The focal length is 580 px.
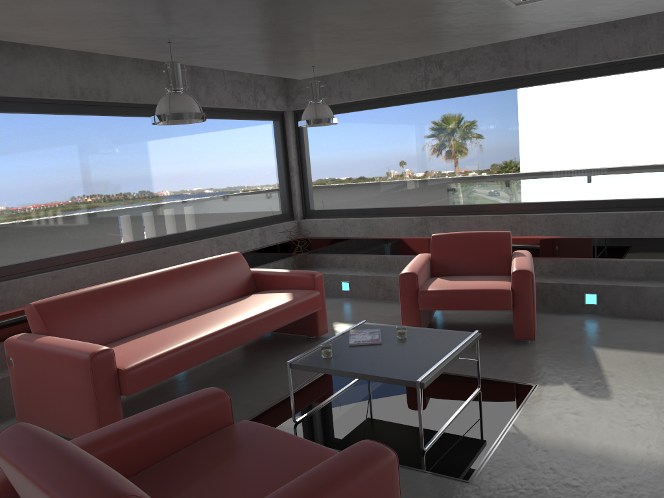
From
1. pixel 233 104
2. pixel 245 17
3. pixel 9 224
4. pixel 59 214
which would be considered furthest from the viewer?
pixel 233 104

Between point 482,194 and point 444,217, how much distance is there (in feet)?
1.66

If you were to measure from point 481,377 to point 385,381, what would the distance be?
1281 mm

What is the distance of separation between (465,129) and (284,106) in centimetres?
248

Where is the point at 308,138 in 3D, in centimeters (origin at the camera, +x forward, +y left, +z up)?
(792, 32, 152)

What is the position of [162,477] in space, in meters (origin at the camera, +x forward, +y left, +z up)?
(2.31, 0.68, -0.92)

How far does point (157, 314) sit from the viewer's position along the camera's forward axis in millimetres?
4853

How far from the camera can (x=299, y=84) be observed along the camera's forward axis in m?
7.63

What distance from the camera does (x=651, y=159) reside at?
5.75 metres

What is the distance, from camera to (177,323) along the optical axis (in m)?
4.72

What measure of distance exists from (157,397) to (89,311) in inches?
33.4

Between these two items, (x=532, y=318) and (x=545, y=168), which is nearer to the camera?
(x=532, y=318)

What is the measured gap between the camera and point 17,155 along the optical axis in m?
4.89

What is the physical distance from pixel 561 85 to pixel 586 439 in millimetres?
4078

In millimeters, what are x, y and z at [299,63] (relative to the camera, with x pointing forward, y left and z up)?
(5368, 306, 1728)

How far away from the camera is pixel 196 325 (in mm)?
4536

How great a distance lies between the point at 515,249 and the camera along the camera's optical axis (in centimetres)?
645

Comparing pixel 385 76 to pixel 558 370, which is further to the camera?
pixel 385 76

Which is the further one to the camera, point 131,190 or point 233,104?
point 233,104

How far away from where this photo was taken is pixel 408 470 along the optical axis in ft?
10.3

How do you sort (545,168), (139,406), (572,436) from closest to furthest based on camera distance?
(572,436), (139,406), (545,168)

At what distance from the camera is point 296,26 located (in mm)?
3938

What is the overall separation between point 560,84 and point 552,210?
1.33m
